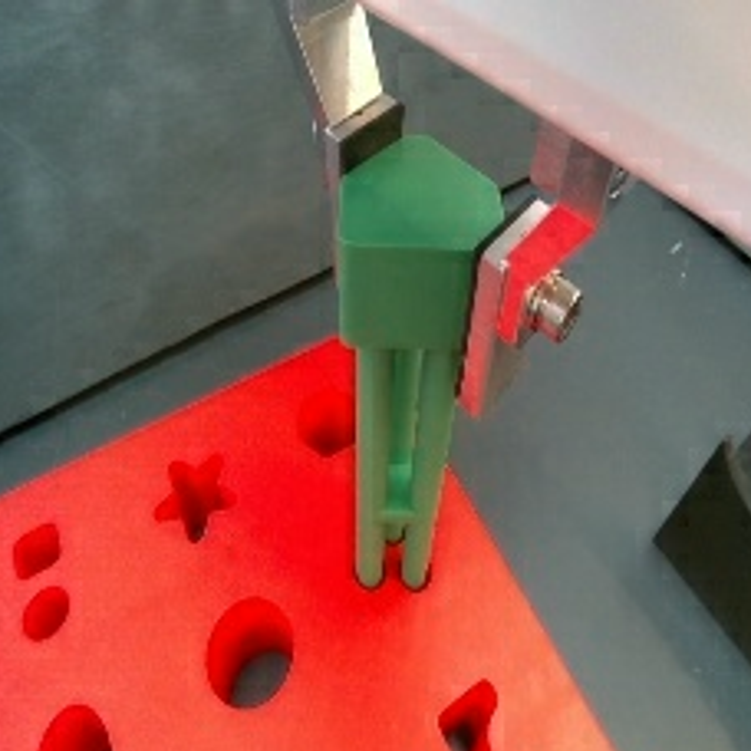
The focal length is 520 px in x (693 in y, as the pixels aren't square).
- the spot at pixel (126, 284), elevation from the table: 3 centimetres
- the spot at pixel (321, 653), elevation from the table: 5 centimetres
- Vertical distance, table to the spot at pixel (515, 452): 0 centimetres
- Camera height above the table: 26 centimetres
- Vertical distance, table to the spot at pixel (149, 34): 11 centimetres
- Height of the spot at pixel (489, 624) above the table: 5 centimetres
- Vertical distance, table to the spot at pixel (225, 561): 5 centimetres
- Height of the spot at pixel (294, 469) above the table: 5 centimetres
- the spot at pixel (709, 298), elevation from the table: 0 centimetres
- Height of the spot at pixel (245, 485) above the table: 5 centimetres
